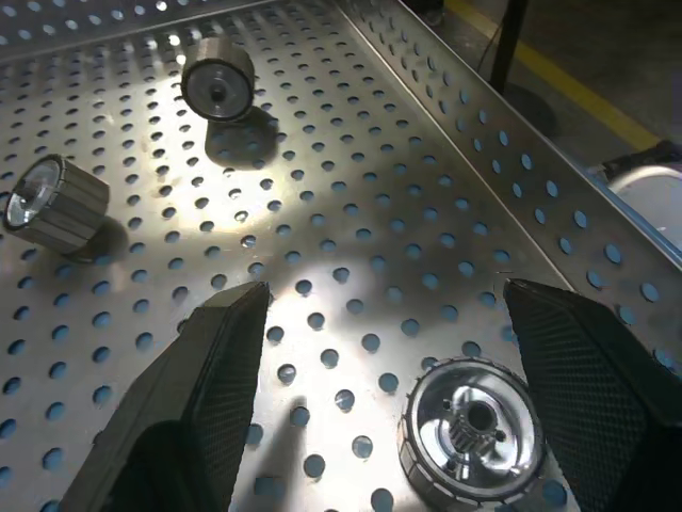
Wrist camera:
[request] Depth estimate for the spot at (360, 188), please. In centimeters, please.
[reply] Around 18.9 cm
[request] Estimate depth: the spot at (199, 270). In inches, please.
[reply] Around 6.6 in
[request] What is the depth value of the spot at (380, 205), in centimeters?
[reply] Around 18.2 cm
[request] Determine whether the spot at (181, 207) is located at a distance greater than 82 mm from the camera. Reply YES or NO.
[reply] YES
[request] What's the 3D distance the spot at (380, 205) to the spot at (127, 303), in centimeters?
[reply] Around 11.0 cm
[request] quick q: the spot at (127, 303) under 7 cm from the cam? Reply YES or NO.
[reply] NO
